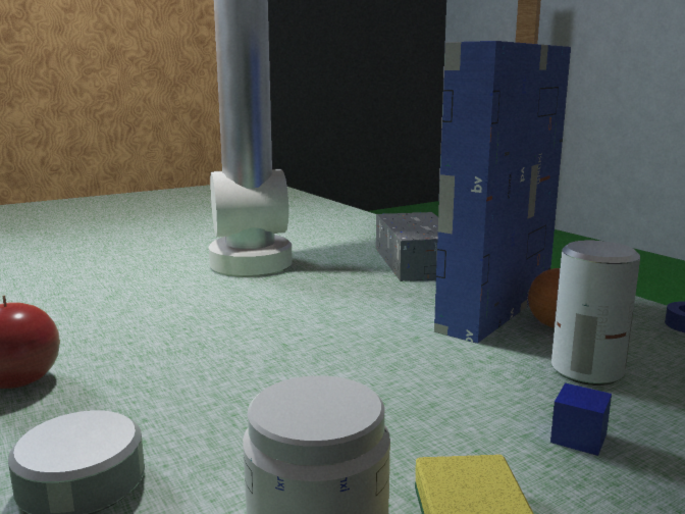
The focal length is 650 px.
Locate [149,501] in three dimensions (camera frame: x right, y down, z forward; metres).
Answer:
(-0.129, 0.164, 0.433)

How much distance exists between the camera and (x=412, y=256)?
876 mm

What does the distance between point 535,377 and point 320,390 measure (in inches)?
11.84

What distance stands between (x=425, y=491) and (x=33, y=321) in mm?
377

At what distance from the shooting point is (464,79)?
625mm

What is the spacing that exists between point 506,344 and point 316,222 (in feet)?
2.00

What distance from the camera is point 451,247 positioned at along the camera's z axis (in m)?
0.68

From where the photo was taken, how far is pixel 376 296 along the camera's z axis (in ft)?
2.71

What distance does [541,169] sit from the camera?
0.75m

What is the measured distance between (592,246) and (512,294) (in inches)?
6.26

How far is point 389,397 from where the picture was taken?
22.47 inches

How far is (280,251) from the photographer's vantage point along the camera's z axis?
915mm

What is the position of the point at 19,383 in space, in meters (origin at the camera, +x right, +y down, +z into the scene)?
(-0.285, 0.112, 0.572)

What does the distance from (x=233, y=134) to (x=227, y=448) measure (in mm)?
490

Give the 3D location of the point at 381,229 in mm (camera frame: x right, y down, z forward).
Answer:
(60, -42, 989)

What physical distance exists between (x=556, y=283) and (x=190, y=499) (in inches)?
17.41

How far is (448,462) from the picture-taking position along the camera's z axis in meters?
0.43

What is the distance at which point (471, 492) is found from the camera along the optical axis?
1.322 feet
